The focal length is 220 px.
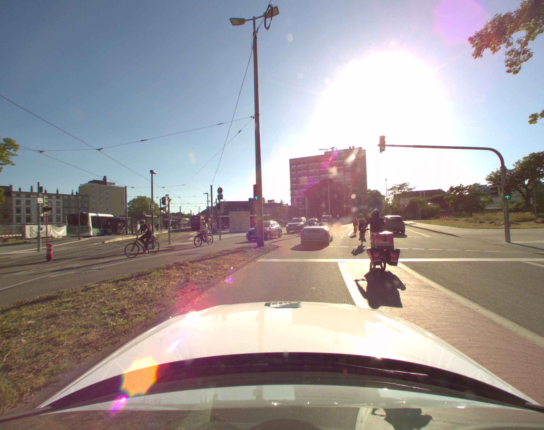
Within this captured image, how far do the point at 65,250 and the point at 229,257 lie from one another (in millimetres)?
15111

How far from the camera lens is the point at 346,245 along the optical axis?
40.4 ft

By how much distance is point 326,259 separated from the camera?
8293mm

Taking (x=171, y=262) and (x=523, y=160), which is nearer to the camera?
(x=171, y=262)

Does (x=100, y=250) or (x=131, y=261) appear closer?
(x=131, y=261)

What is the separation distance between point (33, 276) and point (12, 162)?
4688cm

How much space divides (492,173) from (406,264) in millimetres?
51621

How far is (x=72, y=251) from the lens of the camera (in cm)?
1566

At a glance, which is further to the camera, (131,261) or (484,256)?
(131,261)

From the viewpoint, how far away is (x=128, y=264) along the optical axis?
865 cm

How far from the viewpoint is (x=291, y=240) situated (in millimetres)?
15542

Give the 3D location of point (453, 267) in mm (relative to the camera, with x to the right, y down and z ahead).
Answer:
(5437, 1563, 6492)

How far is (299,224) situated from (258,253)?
1581 centimetres

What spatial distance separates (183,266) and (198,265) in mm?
400

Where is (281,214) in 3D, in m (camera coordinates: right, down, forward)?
(2.10, -0.21, 48.92)

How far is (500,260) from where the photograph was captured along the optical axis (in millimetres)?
7297

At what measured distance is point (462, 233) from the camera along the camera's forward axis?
16.6 metres

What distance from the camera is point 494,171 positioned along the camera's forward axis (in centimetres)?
4067

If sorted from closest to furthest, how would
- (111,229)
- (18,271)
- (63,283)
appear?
(63,283), (18,271), (111,229)

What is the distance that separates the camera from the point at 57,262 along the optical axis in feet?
34.7

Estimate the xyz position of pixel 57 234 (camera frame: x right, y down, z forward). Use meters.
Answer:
(-29.94, 2.66, 32.30)

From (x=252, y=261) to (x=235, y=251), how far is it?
181cm

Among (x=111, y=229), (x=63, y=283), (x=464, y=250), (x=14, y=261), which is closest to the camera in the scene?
(x=63, y=283)
